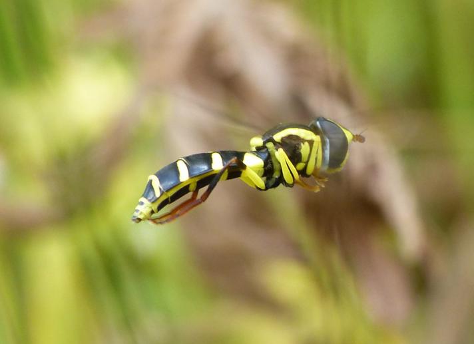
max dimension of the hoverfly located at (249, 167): 12mm.
